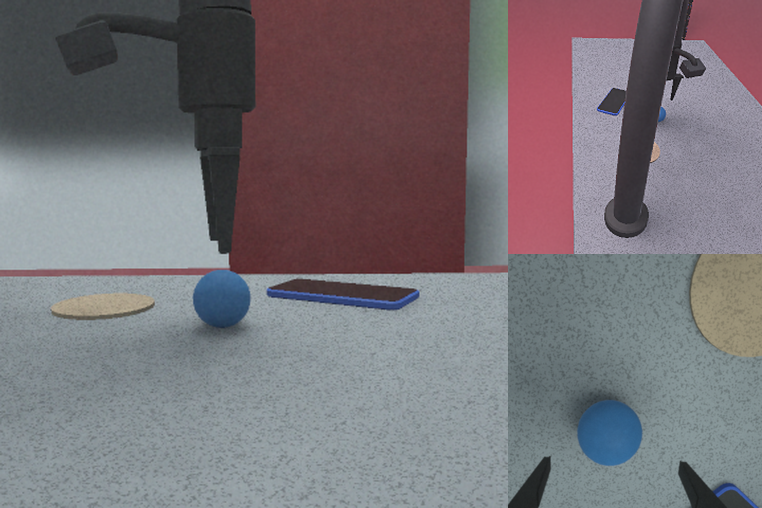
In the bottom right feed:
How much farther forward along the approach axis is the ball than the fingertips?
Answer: Approximately 2.2 centimetres.
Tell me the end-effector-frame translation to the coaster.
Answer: About 9.1 centimetres to the right, 9.0 centimetres up and 6.5 centimetres forward.
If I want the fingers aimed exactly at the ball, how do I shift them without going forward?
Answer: Shift 0.3 centimetres to the left and 1.0 centimetres up.
